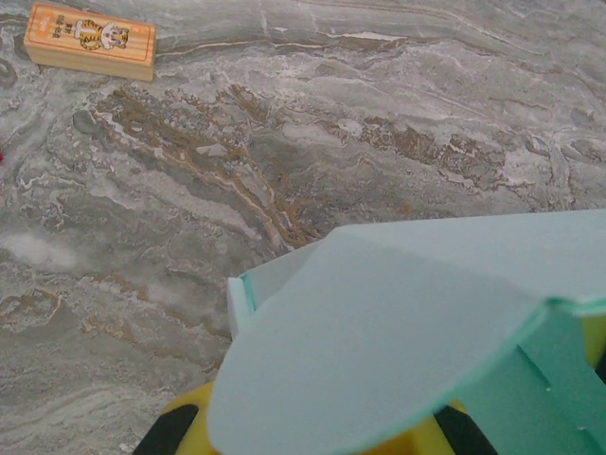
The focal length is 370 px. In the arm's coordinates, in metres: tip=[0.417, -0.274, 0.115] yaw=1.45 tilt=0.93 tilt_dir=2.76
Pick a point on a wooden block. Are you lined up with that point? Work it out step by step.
Wooden block: pixel (90, 39)
Spot straight below the gripper: (247, 384)
Gap right in the image ≈ -0.101 m
Gap up in the image ≈ 0.166 m
Image right, in the arm's axes = (cos(yaw), sin(yaw)) = (cos(1.45), sin(1.45)) = (0.121, 0.993)
Image up, in the arm's axes = (-sin(yaw), cos(yaw)) = (-0.993, 0.121)
Move = gap right × image right + gap up × image up = -0.101 × (0.121, 0.993) + 0.166 × (-0.993, 0.121) = (-0.177, -0.080) m
Target = tip + move = (0.417, -0.274) + (-0.177, -0.080) = (0.240, -0.354) m
Length of the move = √((-0.177)² + (-0.080)²) = 0.194 m
Lined up (within 0.02 m)? 0.194 ≥ 0.02, so no
